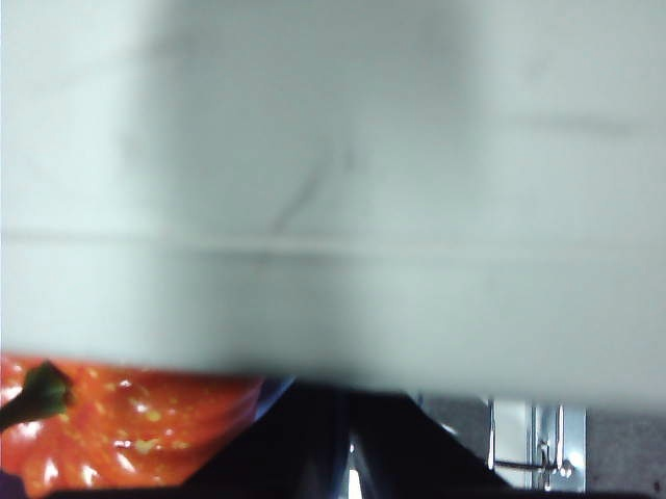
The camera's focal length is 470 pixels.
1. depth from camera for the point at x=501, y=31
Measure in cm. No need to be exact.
10 centimeters
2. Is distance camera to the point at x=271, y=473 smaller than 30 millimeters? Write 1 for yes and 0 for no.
0
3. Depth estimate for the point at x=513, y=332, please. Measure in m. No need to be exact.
0.10 meters
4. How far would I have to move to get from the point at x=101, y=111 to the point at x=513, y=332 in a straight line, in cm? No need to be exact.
11 centimeters
